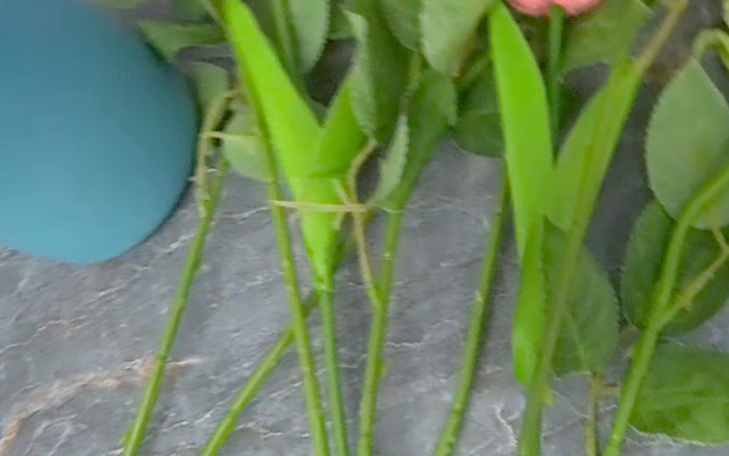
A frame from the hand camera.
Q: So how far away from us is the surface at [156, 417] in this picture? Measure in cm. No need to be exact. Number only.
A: 26
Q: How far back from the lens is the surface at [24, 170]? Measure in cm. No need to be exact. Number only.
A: 21
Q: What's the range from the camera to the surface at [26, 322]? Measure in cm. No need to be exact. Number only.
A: 29
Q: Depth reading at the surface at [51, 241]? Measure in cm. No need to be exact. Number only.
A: 24
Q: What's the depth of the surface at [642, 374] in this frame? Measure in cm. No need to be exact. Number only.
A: 18
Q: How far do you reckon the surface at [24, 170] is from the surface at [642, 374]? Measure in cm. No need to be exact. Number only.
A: 21
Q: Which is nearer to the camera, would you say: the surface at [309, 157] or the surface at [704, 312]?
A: surface at [704, 312]
